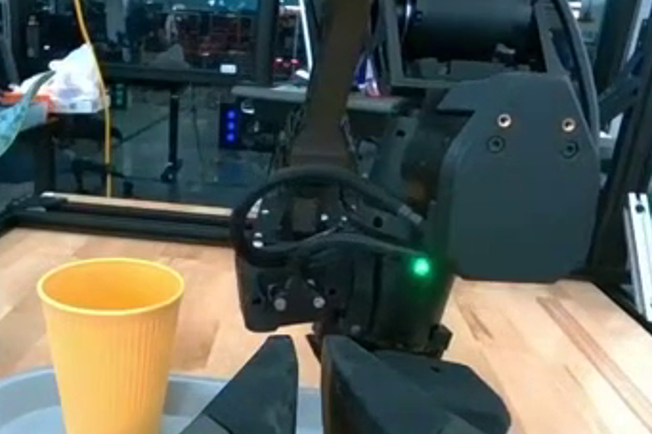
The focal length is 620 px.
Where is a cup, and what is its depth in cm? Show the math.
Location: (115, 394)
Opposite edges: (54, 362), (169, 362)
Apparent size = 169 − 54 = 115 px
True size ≈ 6.3 cm
Distance from the camera = focal length × true size / apparent size = 620 × 6.3 / 115 = 34.0 cm
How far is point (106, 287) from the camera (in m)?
0.383
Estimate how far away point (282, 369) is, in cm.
9.0
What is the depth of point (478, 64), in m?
0.281
